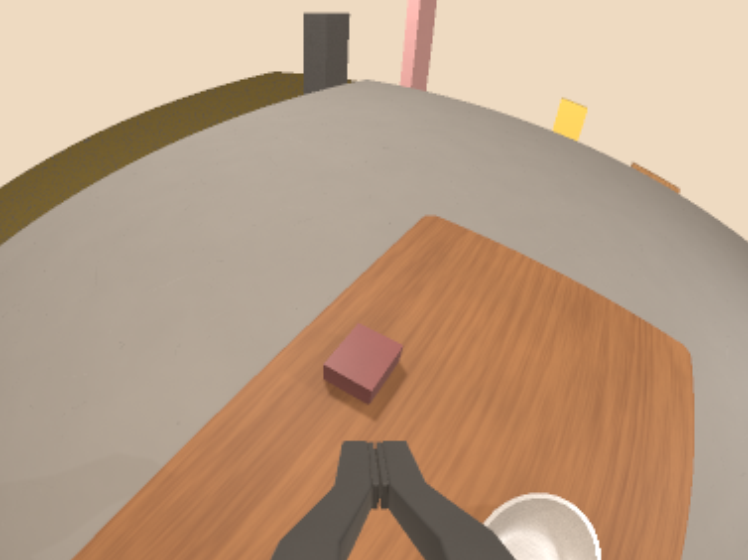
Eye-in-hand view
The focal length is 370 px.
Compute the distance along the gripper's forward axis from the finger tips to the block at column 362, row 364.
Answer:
9.6 cm
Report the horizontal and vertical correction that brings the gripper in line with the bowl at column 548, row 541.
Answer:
10.5 cm to the right / 8.0 cm down
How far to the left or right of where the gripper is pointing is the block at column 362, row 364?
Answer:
0.1 cm to the left
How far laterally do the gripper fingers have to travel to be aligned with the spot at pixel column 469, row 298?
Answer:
9.2 cm to the right
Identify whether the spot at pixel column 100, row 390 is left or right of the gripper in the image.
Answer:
Left
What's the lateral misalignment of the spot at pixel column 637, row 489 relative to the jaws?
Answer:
19.2 cm to the right
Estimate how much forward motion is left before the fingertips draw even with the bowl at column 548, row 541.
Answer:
1.8 cm
